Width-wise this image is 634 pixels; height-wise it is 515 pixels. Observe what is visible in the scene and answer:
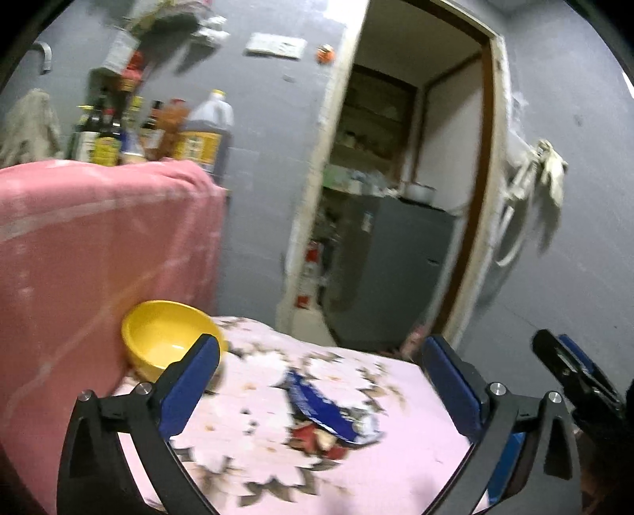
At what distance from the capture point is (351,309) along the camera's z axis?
1.220m

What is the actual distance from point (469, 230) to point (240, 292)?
3.048 ft

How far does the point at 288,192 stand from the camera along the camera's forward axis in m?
0.669

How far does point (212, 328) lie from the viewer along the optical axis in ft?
1.040

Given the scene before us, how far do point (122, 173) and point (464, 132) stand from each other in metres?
1.642

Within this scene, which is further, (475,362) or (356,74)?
(356,74)

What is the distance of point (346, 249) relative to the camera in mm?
1406

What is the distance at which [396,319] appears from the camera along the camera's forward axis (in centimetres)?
127.3

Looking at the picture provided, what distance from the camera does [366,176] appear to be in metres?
1.996

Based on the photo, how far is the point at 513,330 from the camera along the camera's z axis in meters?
0.694

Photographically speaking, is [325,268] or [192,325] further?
[325,268]

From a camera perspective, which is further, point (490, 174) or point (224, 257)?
point (490, 174)

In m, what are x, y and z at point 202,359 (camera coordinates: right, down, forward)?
(-0.048, 0.038, 0.087)

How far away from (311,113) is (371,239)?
2.158 ft

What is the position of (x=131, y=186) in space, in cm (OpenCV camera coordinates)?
(-18.7, -8.1, 18.1)

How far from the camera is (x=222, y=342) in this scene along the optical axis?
0.294m

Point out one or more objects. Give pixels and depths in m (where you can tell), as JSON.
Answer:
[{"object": "pink floral cloth", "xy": [396, 475]}, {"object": "yellow bowl", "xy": [167, 337], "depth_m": 0.301}, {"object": "pink towel", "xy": [99, 246]}]

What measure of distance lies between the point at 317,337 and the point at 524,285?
3.722 feet
